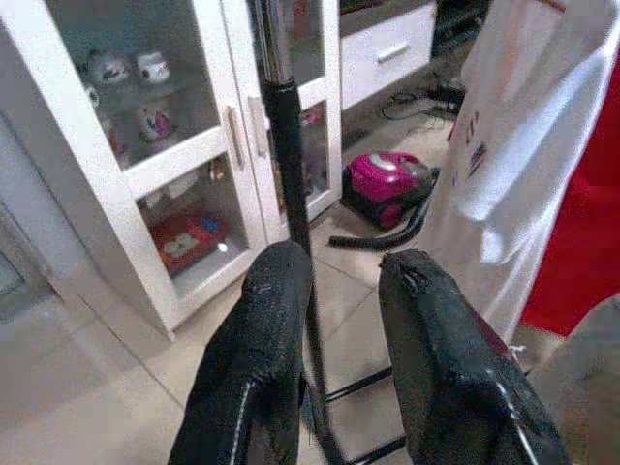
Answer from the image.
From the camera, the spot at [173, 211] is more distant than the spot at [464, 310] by 82.1 cm.
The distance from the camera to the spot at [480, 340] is 6.3 cm.
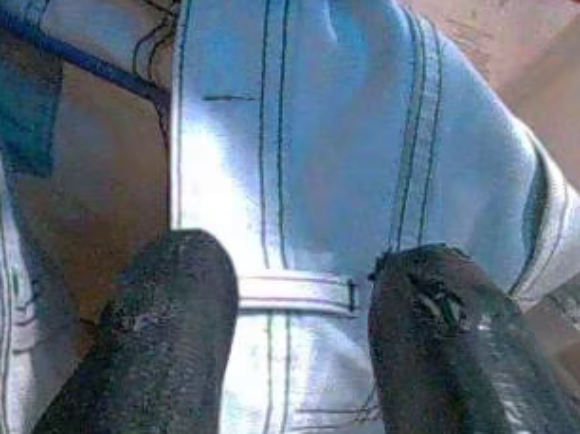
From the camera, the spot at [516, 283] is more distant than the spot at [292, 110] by 3.5 cm.
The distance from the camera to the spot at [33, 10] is 26.0 cm.
